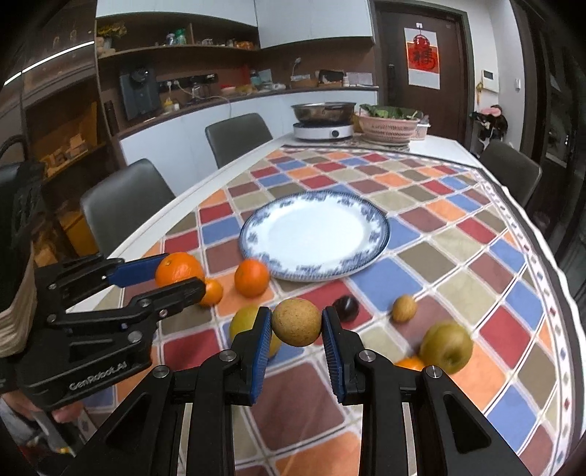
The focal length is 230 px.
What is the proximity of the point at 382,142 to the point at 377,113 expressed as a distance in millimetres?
171

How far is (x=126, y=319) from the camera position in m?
0.081

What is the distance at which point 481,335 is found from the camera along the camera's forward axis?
0.159m

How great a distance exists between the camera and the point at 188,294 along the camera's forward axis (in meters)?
0.128

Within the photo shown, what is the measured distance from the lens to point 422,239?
29.4 centimetres

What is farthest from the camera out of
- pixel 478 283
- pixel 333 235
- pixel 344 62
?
pixel 344 62

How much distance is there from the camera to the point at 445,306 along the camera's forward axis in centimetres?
19.9

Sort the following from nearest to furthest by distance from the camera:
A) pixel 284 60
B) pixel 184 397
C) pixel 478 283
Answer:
pixel 184 397, pixel 478 283, pixel 284 60

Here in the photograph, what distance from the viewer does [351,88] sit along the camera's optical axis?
1579mm

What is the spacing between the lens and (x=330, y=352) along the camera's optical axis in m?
0.086

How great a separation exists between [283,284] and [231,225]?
174mm

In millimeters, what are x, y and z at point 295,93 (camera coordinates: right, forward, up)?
(16, 1761, 1317)

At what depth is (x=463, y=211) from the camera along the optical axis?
0.345 metres

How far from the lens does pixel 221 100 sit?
1216 millimetres

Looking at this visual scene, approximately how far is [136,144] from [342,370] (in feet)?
3.707

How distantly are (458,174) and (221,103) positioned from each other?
4.447 ft

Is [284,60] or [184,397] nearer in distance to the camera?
[184,397]

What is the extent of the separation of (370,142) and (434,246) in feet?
2.006

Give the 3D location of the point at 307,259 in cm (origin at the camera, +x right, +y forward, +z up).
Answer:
(1.8, 28.6, -2.7)

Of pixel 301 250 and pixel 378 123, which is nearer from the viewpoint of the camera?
pixel 301 250

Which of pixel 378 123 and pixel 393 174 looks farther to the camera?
pixel 378 123

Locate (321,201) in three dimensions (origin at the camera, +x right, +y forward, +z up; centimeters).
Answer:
(4.9, 39.6, 6.5)

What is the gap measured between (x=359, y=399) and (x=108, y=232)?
90.6 cm
